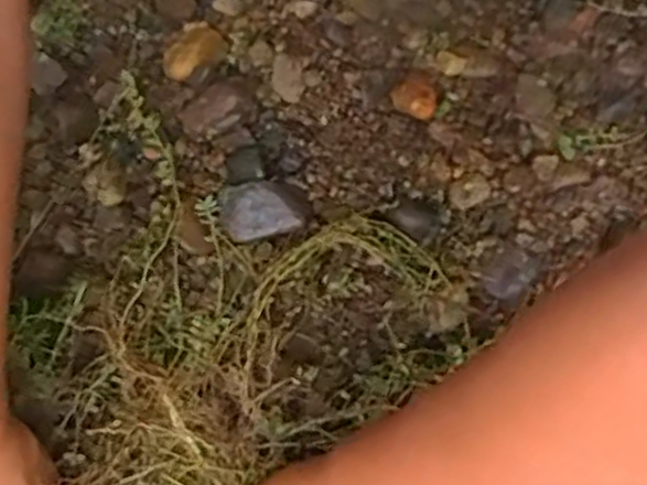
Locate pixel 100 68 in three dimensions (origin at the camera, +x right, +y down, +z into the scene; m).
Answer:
(-0.147, -0.115, 0.515)

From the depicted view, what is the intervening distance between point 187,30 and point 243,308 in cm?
19.1

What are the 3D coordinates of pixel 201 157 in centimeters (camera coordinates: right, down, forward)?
(-7.8, -5.5, 50.3)

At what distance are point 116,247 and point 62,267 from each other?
0.127 ft

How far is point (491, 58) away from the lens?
52.5cm

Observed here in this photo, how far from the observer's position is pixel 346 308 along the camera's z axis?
1.602ft

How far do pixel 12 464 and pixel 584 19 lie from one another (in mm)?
430

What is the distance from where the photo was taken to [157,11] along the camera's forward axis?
1.715 ft

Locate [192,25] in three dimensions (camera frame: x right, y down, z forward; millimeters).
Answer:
(-88, -145, 522)

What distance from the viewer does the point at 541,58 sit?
522 mm

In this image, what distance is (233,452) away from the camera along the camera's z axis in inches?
16.47

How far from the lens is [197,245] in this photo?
1.575 ft

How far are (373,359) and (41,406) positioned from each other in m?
0.19

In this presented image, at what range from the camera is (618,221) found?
502 mm

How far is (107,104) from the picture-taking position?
1.674 feet

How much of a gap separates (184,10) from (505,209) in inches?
9.76

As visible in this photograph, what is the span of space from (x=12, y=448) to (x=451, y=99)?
330 millimetres

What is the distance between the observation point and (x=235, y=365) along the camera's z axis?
17.98 inches
